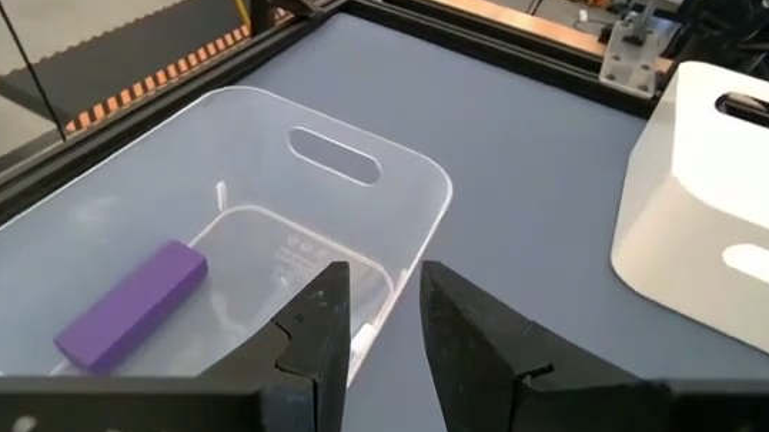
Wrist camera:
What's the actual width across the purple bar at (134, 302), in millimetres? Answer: 29 mm
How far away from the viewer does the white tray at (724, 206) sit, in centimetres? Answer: 22.6 cm
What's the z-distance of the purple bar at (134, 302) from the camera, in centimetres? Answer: 21.9 cm
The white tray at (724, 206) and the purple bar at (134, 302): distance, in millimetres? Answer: 291 mm
